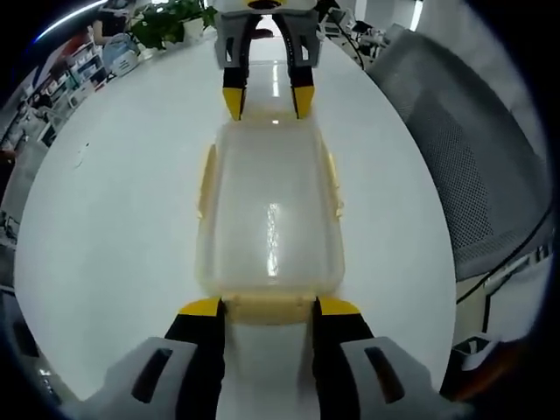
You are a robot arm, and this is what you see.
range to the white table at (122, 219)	14.8 centimetres
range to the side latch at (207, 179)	15.9 centimetres
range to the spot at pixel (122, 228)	14.4 centimetres
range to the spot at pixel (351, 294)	12.5 centimetres
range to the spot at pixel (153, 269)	13.0 centimetres
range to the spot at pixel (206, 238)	14.1 centimetres
